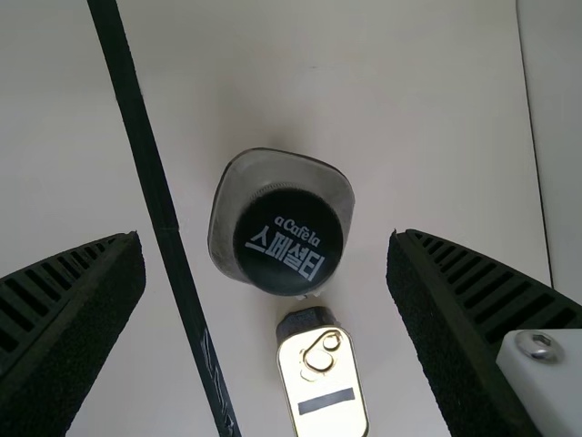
closer one (the spot at (30, 110), the spot at (555, 259)): The spot at (30, 110).
nearer to lens (the spot at (346, 196) / the spot at (440, 105)): The spot at (346, 196).
dist the spot at (346, 196) to the spot at (154, 28): 20.7 cm.
viewer distance to the spot at (284, 17): 26.9 cm.
the spot at (555, 259) distance from the spot at (284, 17): 30.4 cm.
the spot at (154, 28) observed depth: 26.2 cm.
